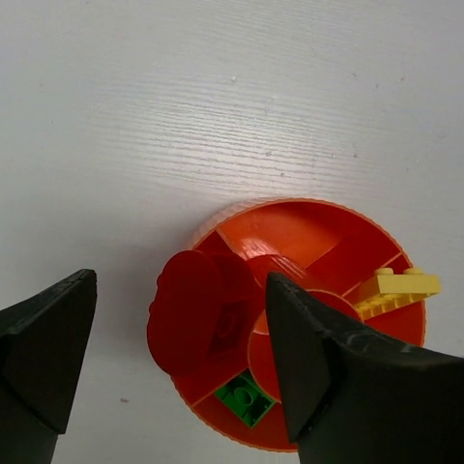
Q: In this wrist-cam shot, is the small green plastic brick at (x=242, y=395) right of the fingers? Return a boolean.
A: True
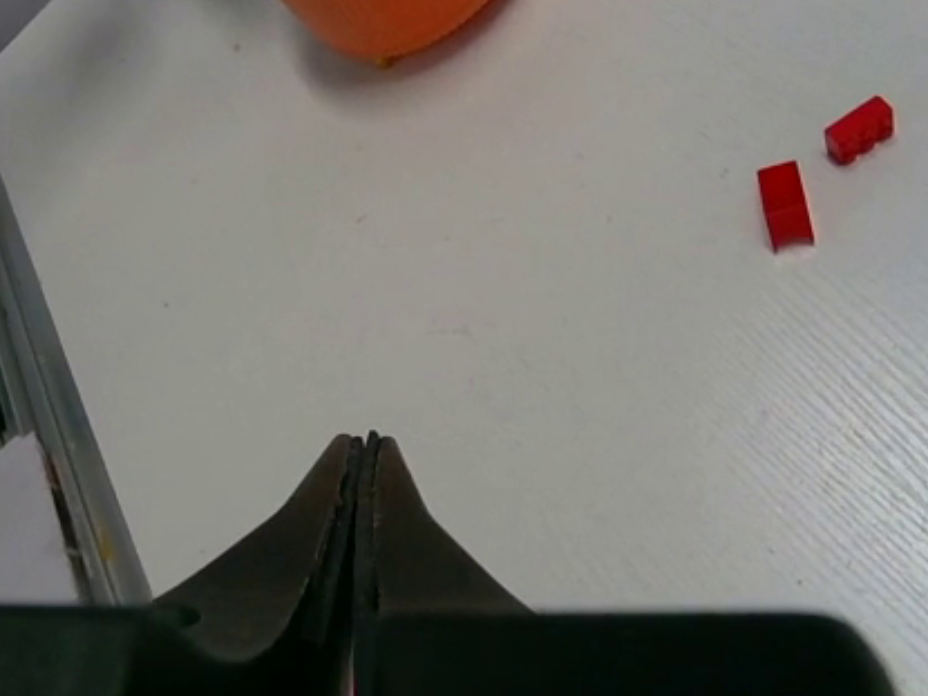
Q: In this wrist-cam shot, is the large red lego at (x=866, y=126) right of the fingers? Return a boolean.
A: True
